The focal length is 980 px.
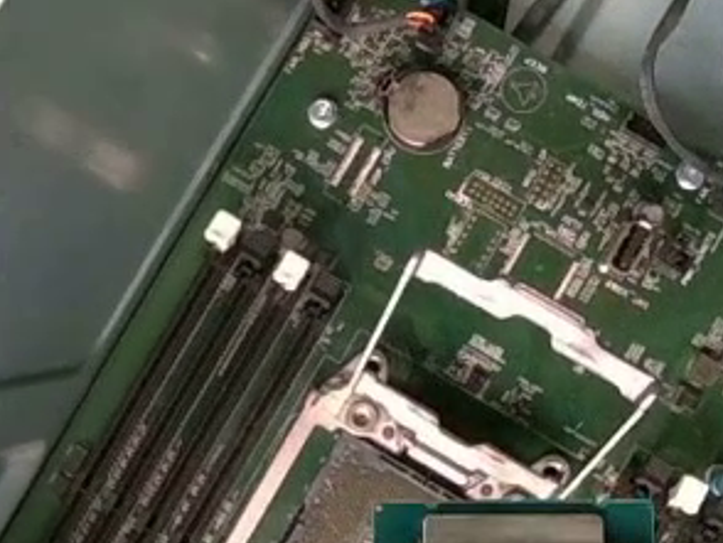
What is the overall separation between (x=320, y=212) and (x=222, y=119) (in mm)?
36

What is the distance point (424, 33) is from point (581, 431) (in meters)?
0.113

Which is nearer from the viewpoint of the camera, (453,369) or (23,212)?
(23,212)

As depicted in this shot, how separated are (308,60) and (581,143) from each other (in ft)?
0.256

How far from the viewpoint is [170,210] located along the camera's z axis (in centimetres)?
25.9

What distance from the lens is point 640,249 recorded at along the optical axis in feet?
0.797

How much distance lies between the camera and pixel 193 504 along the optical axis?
0.265 meters

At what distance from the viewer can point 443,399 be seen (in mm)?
261

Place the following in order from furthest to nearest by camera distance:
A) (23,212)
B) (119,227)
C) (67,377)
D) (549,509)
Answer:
1. (67,377)
2. (119,227)
3. (23,212)
4. (549,509)

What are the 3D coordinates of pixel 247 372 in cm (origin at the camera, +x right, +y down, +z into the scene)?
(-3.0, 2.7, 26.3)

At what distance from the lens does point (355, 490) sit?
26.0cm

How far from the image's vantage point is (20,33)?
14.7 centimetres

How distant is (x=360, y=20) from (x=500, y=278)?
80 millimetres

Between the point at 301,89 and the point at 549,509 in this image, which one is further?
the point at 301,89

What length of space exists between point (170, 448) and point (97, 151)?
10.1 centimetres

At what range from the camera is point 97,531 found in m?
0.266

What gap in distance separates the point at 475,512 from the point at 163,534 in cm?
13.8

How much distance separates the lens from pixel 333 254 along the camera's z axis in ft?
0.868

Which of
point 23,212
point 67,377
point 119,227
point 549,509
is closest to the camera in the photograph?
point 549,509

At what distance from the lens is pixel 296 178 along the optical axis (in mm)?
267

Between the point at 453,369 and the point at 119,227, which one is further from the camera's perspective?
the point at 453,369

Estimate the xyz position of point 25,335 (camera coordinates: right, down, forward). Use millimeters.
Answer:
(-72, 14, 217)

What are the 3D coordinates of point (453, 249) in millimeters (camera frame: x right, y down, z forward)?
(25, -6, 262)
